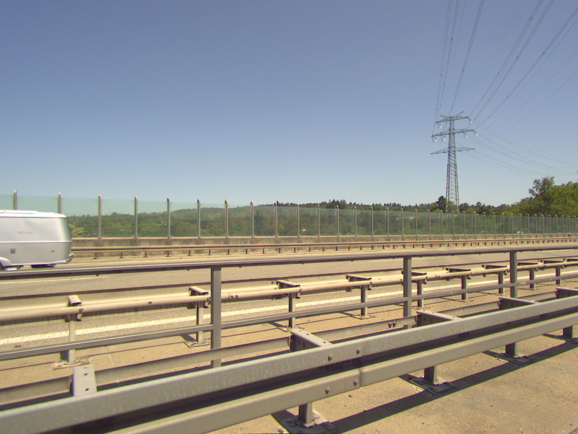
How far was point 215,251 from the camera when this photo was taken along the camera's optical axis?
930 inches

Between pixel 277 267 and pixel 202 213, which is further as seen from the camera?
pixel 202 213

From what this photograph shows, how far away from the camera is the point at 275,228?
1075 inches

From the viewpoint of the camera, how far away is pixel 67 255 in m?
12.6

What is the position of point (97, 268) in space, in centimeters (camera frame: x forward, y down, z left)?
(1391, 195, 756)

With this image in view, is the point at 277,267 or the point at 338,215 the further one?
the point at 338,215

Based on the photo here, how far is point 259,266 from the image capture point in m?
15.0

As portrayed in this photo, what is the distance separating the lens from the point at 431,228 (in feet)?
121

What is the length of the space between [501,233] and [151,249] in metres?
40.8

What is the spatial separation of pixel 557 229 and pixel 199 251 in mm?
53309

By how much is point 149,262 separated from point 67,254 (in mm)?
4847

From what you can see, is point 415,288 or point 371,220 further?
point 371,220

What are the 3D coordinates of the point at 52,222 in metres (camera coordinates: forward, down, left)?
(12.43, 0.17, 8.34)

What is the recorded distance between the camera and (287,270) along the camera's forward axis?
43.4 ft

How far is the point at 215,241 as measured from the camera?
24.4 m

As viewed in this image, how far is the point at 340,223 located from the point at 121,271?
68.0ft

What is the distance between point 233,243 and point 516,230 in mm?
39672

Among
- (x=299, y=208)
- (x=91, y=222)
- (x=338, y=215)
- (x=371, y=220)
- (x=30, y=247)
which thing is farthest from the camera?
(x=371, y=220)

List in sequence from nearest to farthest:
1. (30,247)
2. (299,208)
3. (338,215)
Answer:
1. (30,247)
2. (299,208)
3. (338,215)

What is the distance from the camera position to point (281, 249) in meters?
26.3

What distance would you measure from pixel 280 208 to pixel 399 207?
13683mm

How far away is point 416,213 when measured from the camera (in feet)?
117

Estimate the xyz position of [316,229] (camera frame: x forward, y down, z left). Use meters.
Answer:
(29.19, 0.96, -2.23)
